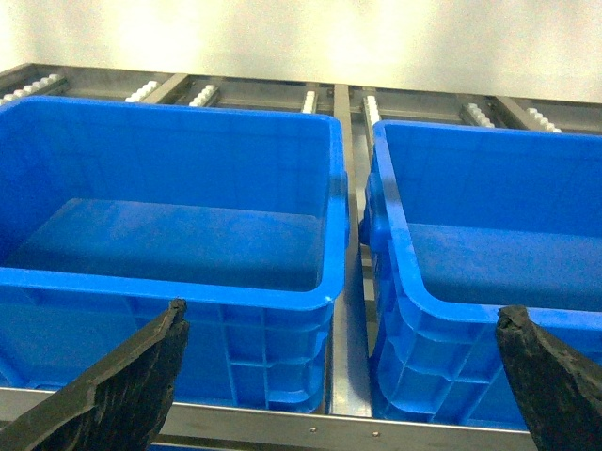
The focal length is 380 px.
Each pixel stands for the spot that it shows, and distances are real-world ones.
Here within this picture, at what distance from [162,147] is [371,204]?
0.300 metres

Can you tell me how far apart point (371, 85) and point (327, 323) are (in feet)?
3.139

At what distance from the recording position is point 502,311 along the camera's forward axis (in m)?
0.098

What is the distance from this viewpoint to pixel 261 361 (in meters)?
0.283

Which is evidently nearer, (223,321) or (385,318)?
(223,321)

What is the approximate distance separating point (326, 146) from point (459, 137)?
0.170m

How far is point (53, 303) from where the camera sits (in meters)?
0.254

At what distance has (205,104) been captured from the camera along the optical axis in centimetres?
100.2

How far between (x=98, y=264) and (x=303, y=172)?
0.972ft

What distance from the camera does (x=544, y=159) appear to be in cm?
49.2

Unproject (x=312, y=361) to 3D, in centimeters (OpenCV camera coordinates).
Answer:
(0.6, 9.7, 28.6)

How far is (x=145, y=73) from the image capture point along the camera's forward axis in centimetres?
108.0

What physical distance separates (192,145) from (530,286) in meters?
0.489

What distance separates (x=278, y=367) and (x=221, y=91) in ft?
3.200

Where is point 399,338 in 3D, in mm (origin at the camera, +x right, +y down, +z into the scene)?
(74, 82, 294)

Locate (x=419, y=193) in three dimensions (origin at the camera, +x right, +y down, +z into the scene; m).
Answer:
(0.163, -0.058, 0.531)

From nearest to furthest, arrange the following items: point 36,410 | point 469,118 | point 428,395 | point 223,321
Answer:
1. point 36,410
2. point 223,321
3. point 428,395
4. point 469,118

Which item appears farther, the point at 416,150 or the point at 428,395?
the point at 416,150

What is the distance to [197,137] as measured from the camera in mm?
503

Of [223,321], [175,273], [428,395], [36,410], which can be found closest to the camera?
[36,410]

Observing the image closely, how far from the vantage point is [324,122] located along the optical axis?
47.1cm

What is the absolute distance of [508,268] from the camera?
509 millimetres

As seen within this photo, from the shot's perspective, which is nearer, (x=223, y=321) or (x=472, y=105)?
(x=223, y=321)
